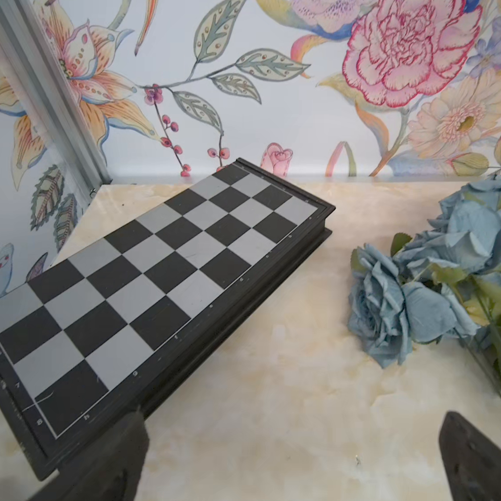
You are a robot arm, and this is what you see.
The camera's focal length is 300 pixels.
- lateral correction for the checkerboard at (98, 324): left
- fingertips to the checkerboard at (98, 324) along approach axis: 5.2 inches
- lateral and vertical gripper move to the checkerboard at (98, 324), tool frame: left 6.2 inches and down 2.5 inches
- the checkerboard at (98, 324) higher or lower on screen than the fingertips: higher
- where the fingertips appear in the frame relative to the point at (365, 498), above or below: above
